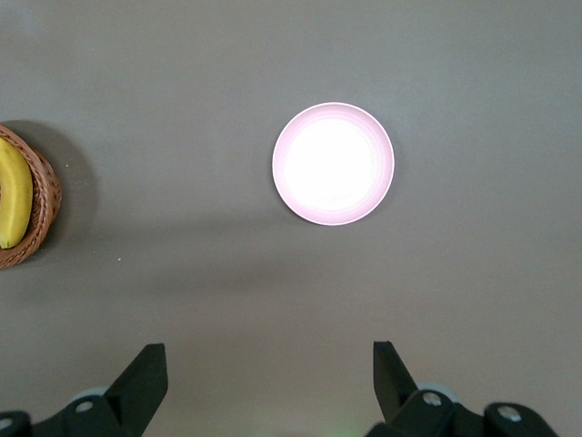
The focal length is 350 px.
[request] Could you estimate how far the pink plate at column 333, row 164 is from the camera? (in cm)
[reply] The pink plate at column 333, row 164 sits about 58.3 cm away.
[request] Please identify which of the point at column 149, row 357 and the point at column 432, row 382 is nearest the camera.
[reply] I'd say the point at column 149, row 357.
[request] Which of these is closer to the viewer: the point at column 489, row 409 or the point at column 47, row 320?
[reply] It's the point at column 489, row 409.
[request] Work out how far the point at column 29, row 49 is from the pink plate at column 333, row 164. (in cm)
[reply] The distance is about 53.7 cm.
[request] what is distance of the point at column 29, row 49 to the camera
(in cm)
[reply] I'd say 57.7 cm.
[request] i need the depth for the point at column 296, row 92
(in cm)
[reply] 57.5 cm, roughly.
